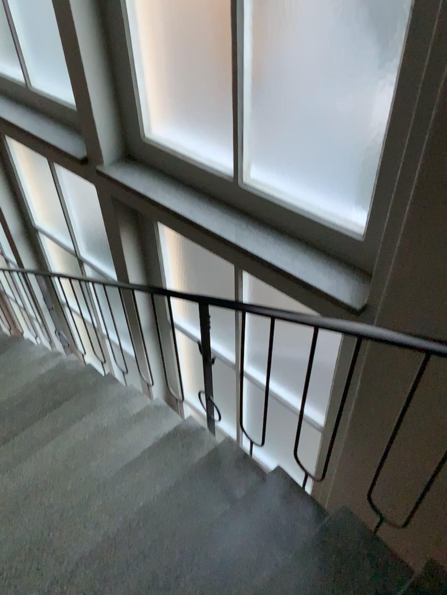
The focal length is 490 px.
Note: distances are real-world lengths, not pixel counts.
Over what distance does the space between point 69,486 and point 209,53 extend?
2.13 m

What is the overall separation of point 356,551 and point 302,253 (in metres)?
1.08

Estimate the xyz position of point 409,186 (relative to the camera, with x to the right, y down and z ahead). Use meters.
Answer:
(0.51, -0.28, 1.34)

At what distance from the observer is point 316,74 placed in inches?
61.9

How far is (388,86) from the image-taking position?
4.66ft

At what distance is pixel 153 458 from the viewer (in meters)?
2.49

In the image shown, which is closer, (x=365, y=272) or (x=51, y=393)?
(x=365, y=272)

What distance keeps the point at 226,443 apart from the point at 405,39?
186 centimetres

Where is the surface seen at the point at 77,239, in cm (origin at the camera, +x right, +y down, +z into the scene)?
(-114, -41, 386)

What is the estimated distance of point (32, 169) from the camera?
11.6 feet

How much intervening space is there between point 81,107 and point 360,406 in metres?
1.81

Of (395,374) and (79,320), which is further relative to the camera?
(79,320)

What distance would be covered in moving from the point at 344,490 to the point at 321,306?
3.07 feet

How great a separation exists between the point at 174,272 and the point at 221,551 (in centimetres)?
153

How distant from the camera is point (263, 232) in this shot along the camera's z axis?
6.85 feet

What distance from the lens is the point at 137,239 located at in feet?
9.30

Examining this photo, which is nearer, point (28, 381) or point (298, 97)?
point (298, 97)

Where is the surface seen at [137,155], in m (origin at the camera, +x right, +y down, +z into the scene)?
(-0.43, -0.68, 2.49)

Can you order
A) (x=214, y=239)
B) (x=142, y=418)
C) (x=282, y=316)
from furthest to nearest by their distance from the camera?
(x=142, y=418) → (x=214, y=239) → (x=282, y=316)

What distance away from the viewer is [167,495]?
218cm

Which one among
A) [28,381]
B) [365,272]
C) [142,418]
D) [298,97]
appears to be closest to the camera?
[298,97]

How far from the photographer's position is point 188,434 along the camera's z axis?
2.61 meters

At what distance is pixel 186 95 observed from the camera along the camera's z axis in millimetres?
2068
